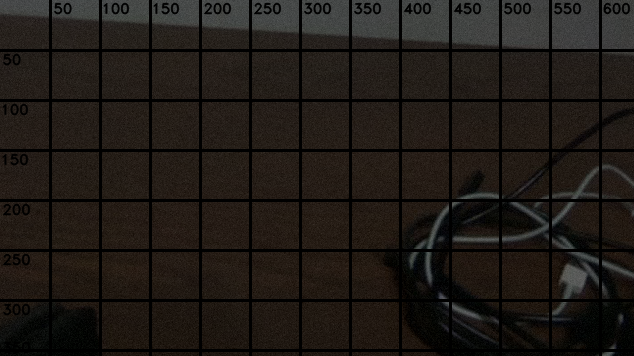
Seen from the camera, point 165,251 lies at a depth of 0.34m.
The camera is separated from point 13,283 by 0.32m.
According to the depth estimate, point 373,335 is 0.30m from the camera.
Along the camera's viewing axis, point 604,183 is 0.42m out.
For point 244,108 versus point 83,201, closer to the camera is point 83,201.
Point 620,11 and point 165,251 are 0.51m apart.
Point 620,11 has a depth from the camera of 0.58m.
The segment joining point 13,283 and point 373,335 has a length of 0.19m.
